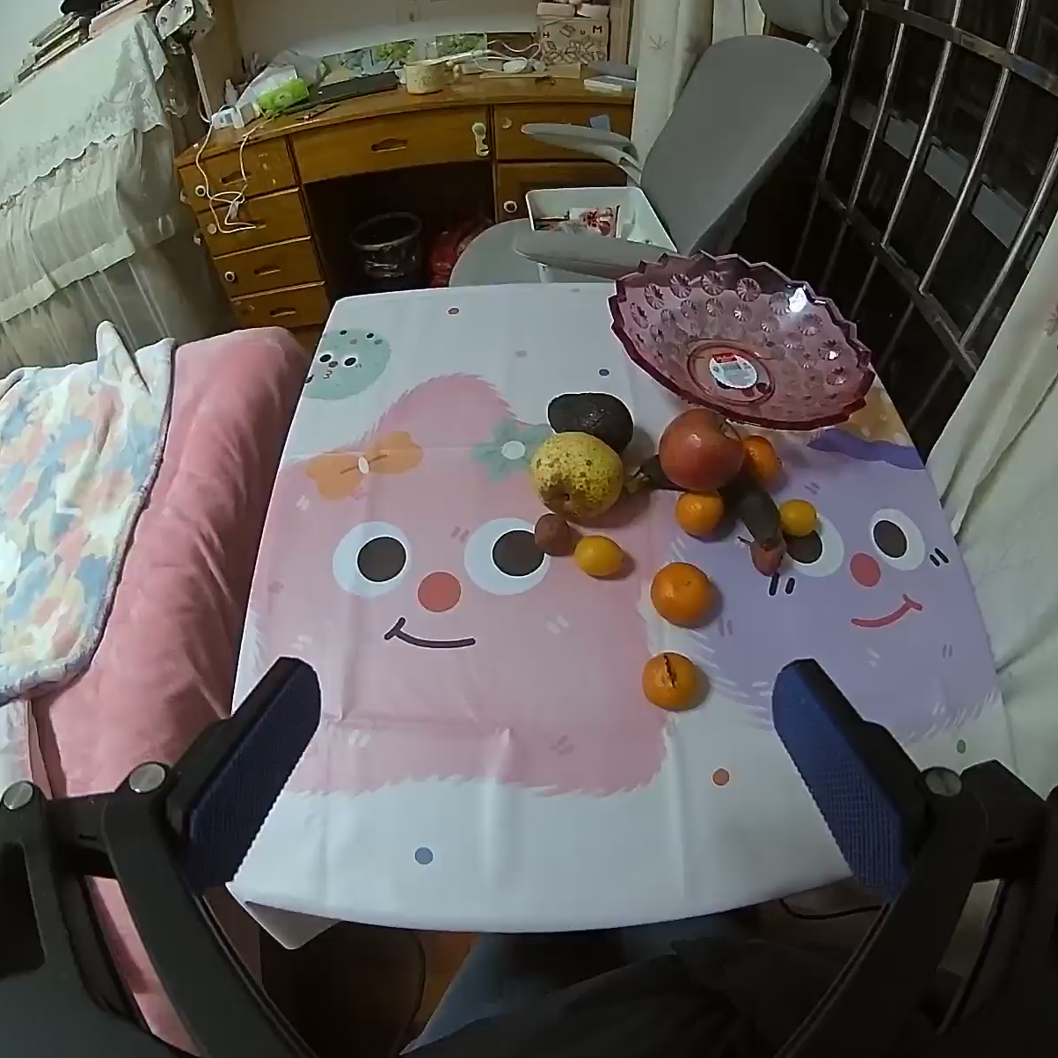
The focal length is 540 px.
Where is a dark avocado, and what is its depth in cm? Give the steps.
Position in the image: (590, 419)
Endpoints: (550, 402), (633, 430)
Apparent span = sqrt((633 - 550)**2 + (430 - 402)**2) = 88 px
Actual span ~ 7.7 cm
Depth = focal length * actual span / apparent span = 540 * 7.7 / 88 = 47.2 cm
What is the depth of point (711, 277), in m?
0.56
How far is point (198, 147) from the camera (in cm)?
96.9
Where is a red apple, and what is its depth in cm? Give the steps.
Position in the image: (703, 449)
Endpoints: (671, 422), (726, 485)
Apparent span = sqrt((726 - 671)**2 + (485 - 422)**2) = 84 px
Actual span ~ 6.3 cm
Depth = focal length * actual span / apparent span = 540 * 6.3 / 84 = 40.5 cm
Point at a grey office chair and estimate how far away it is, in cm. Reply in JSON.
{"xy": [685, 162], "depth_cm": 78.5}
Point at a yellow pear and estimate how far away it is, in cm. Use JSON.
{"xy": [575, 474], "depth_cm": 40.2}
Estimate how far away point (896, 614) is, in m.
0.40
